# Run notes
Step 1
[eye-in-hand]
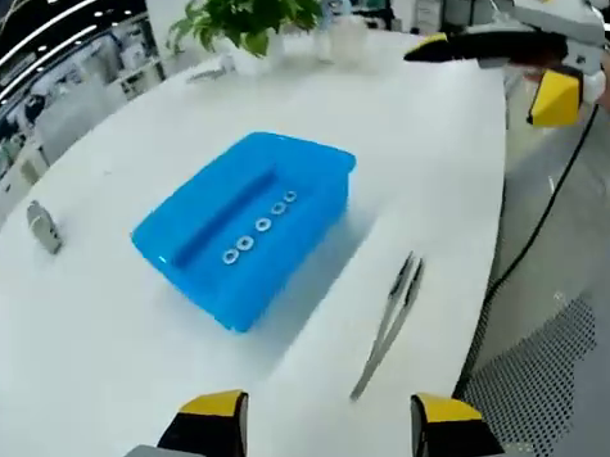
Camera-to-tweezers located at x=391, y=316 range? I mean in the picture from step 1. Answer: 18.1 cm
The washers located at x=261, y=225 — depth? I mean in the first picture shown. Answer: 25.3 cm
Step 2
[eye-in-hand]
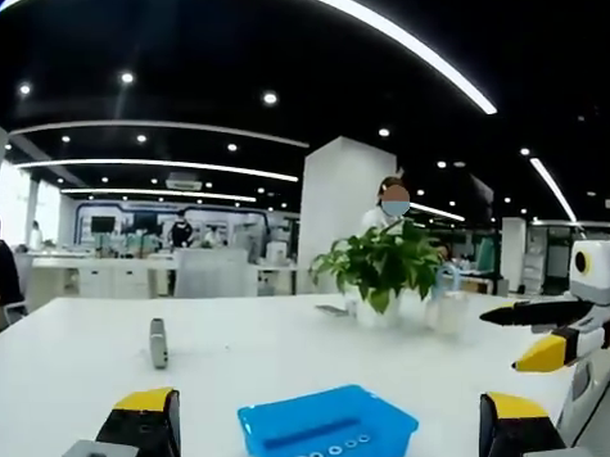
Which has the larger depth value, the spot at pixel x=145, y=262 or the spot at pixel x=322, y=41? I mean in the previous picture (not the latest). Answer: The spot at pixel x=322, y=41
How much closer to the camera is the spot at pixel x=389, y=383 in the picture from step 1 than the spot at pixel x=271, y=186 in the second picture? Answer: 501.6 cm
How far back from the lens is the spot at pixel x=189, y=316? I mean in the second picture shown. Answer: 78.2 cm
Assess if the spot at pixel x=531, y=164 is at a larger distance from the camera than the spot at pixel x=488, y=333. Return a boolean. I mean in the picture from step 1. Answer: True
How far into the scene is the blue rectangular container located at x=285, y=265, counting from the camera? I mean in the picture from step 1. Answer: 19.7 cm
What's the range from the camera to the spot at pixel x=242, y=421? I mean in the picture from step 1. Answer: 7.9 cm
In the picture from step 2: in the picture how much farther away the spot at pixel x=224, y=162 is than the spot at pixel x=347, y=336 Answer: 388.5 cm
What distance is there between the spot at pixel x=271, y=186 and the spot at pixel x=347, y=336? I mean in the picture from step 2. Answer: 468.2 cm
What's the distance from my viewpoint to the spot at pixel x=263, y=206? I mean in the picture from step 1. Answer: 26.9 cm
